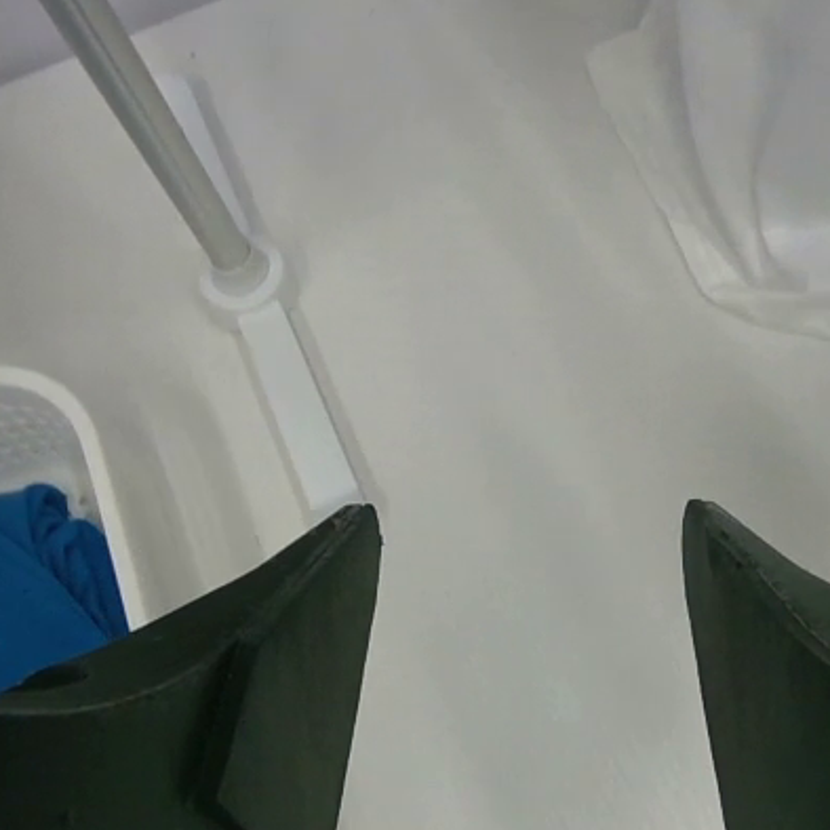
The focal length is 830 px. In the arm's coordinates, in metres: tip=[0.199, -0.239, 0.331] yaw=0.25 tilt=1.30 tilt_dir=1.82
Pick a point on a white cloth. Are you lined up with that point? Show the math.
White cloth: at (786, 89)
Going straight down, the gripper lands at: (546, 700)
Gap right in the image ≈ 0.143 m
Gap up in the image ≈ 0.325 m
Image right, in the arm's axes = (cos(yaw), sin(yaw)) = (cos(0.25), sin(0.25)) = (0.969, 0.247)
Image up, in the arm's axes = (-sin(yaw), cos(yaw)) = (-0.247, 0.969)
Move = gap right · image right + gap up · image up = 0.143 · (0.969, 0.247) + 0.325 · (-0.247, 0.969) = (0.058, 0.350) m
Target = tip + move = (0.199, -0.239) + (0.058, 0.350) = (0.257, 0.111) m
Length of the move = √(0.058² + 0.350²) = 0.355 m
Lined up (within 0.02 m)? 0.355 ≥ 0.02, so no
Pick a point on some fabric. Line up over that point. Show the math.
Fabric: at (22, 586)
Going straight down, the gripper lands at: (546, 700)
Gap right in the image ≈ -0.273 m
Gap up in the image ≈ 0.051 m
Image right, in the arm's axes = (cos(yaw), sin(yaw)) = (cos(0.25), sin(0.25)) = (0.969, 0.247)
Image up, in the arm's axes = (-sin(yaw), cos(yaw)) = (-0.247, 0.969)
Move = gap right · image right + gap up · image up = -0.273 · (0.969, 0.247) + 0.051 · (-0.247, 0.969) = (-0.277, -0.018) m
Target = tip + move = (0.199, -0.239) + (-0.277, -0.018) = (-0.078, -0.257) m
Length of the move = √((-0.277)² + (-0.018)²) = 0.278 m
Lined up to begin with (within 0.02 m)? 0.278 ≥ 0.02, so no
